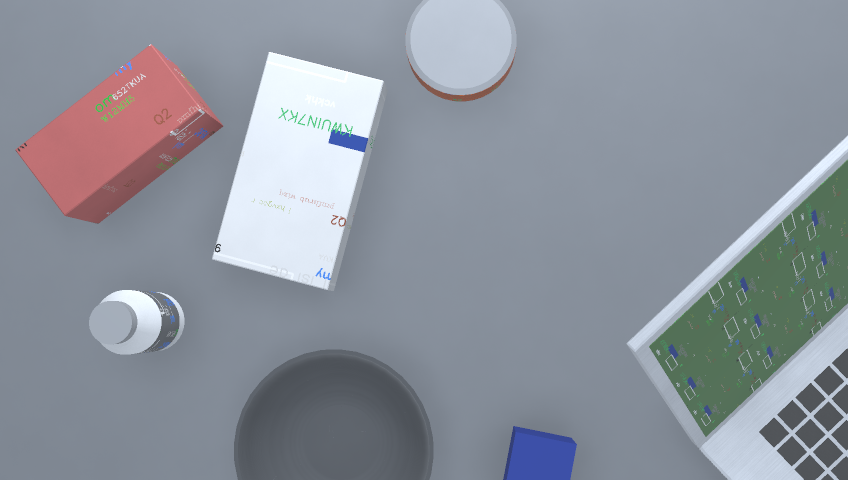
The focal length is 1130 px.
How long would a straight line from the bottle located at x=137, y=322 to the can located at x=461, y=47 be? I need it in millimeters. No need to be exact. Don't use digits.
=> Three hundred fourteen millimetres.
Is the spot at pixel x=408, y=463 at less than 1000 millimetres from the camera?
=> Yes.
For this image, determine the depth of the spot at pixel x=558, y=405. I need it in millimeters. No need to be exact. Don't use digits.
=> Eight hundred seventy-two millimetres.
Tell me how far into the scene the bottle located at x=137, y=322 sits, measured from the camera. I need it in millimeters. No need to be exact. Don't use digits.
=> Seven hundred ninety-three millimetres.
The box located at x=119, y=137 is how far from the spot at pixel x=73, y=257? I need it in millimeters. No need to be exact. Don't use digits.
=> One hundred twenty-seven millimetres.
